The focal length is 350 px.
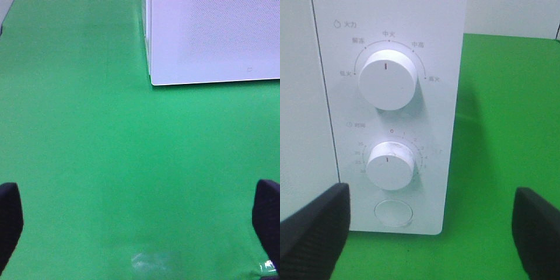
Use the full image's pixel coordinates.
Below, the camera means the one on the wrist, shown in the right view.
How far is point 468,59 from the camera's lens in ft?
2.561

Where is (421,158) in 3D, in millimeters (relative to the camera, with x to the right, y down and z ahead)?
(1, 14, 258)

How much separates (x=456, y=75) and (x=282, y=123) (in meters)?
0.123

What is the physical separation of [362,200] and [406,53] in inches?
5.09

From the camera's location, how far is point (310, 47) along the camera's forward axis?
0.215 metres

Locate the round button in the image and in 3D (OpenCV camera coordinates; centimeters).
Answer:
(394, 213), at (-2.1, 6.0, 28.9)

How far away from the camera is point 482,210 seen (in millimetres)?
361

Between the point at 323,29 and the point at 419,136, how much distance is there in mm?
92

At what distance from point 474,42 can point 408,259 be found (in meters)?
0.713

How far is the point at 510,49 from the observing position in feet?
2.851

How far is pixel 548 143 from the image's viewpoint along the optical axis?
48.8 centimetres

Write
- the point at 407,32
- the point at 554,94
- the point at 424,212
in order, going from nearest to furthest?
the point at 407,32
the point at 424,212
the point at 554,94

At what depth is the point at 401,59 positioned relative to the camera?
209 mm

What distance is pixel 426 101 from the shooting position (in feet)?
0.756

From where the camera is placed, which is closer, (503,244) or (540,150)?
(503,244)

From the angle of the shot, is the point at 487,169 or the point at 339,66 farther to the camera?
the point at 487,169

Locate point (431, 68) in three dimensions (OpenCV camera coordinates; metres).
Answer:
(0.007, -0.044, 0.218)

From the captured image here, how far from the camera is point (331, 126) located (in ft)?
0.802
